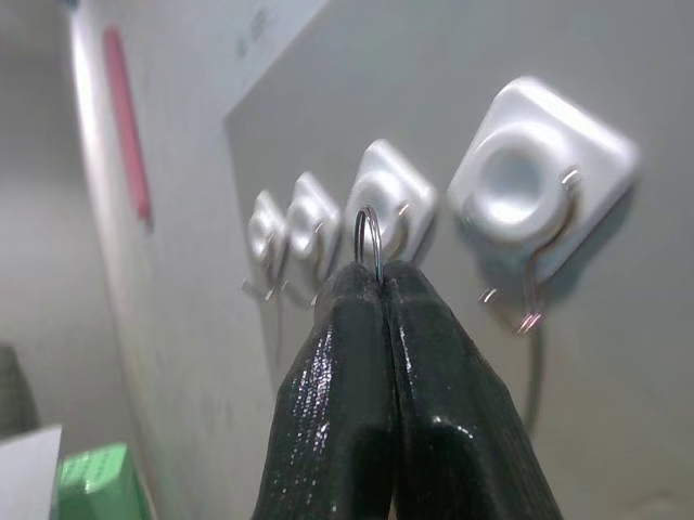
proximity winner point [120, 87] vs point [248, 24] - Point [248, 24]
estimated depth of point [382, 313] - 0.075 metres
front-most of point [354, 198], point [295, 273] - Point [354, 198]
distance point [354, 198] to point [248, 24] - 0.153 metres
